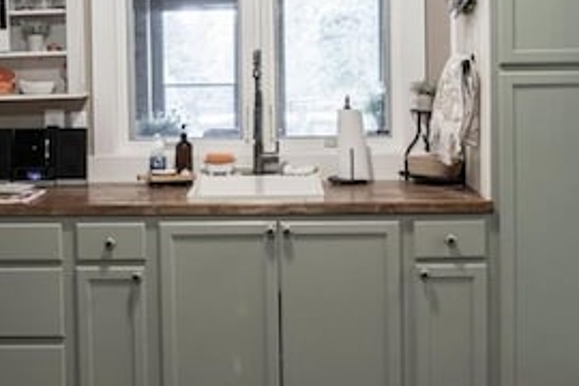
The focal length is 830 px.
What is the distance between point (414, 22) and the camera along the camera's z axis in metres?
3.55

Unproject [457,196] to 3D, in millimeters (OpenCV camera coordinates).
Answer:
(613, 4, 3109)

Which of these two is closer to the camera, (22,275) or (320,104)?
(22,275)

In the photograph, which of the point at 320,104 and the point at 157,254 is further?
the point at 320,104

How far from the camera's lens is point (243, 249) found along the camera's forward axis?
3040 millimetres

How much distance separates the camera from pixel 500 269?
306cm

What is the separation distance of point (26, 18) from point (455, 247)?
1.98 metres

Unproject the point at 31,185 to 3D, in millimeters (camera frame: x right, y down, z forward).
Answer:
(-1081, -32, 3426)

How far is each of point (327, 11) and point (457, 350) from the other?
1525mm

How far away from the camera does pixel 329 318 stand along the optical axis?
3.09m

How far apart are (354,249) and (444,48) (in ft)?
3.53

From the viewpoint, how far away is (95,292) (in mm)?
3051

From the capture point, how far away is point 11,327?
3.06m

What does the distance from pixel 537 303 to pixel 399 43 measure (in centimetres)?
122

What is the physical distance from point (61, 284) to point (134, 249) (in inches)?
11.7

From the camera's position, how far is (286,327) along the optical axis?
10.1 ft

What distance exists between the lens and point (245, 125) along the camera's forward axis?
3.66 meters

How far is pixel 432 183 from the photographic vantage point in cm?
335

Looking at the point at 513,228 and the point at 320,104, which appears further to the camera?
the point at 320,104

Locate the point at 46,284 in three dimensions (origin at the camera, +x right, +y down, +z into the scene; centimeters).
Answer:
(-89, 33, 304)

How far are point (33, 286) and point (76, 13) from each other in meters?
1.16
